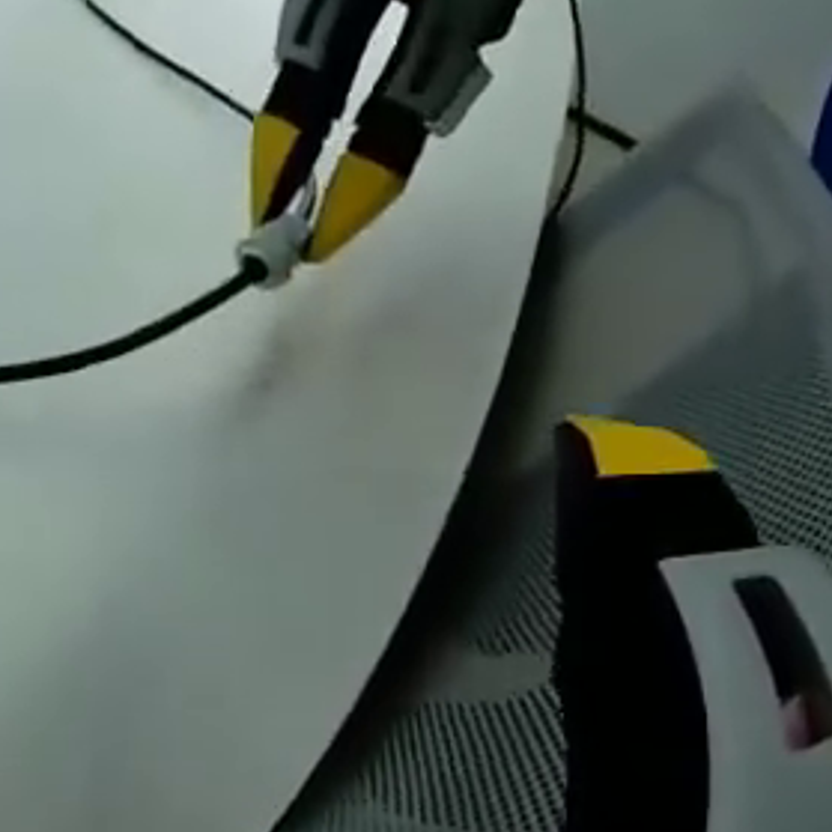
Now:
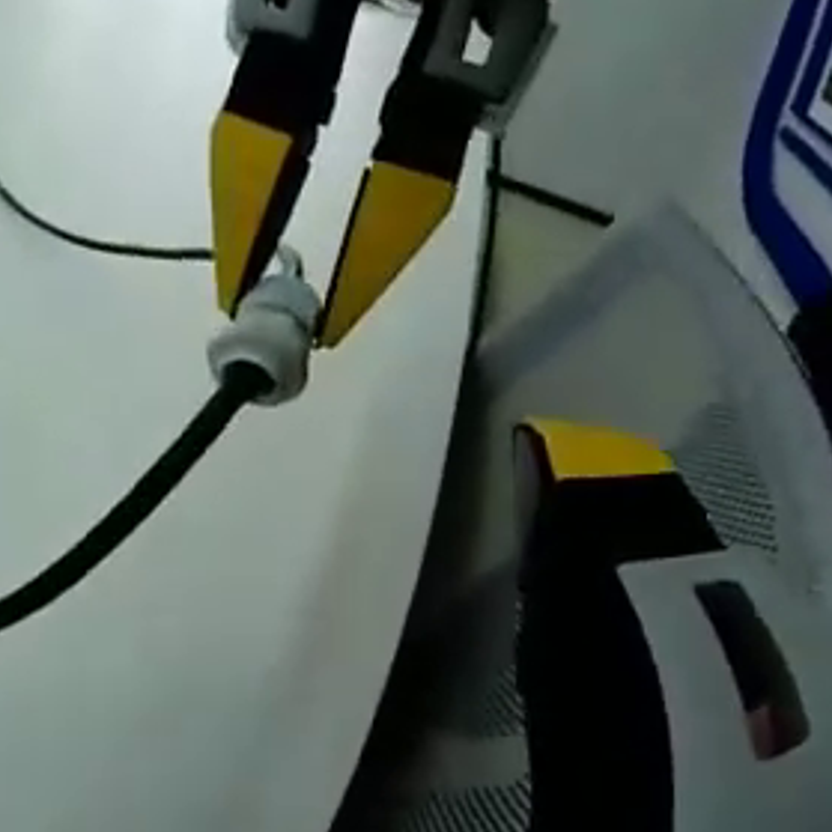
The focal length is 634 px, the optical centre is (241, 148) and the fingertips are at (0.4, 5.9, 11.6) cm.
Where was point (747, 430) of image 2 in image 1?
[817, 319]
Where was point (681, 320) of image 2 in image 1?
[760, 199]
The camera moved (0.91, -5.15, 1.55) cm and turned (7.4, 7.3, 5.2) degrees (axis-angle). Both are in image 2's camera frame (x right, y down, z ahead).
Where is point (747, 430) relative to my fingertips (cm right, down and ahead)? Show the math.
Match in image 1: (817, 319)
Lens distortion: too large to triangulate
Depth by eye ≈ 18.5 cm
Right of the camera ≈ 21.6 cm
Down from the camera ≈ 12.1 cm
From the fingertips = (right, down, depth) − fingertips = (21.6, 12.1, 18.5) − (0.4, 5.9, 11.6) = (21.2, 6.2, 6.9) cm
Between the fingers? no
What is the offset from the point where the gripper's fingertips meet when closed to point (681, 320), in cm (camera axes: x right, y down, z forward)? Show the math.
Match in image 1: (760, 199)
Lens distortion: too large to triangulate
Depth by eye ≈ 26.2 cm
Right of the camera ≈ 22.8 cm
Down from the camera ≈ 8.9 cm
From the fingertips = (right, down, depth) − fingertips = (22.8, 8.9, 26.2) − (0.4, 5.9, 11.6) = (22.4, 3.0, 14.6) cm
Between the fingers? no
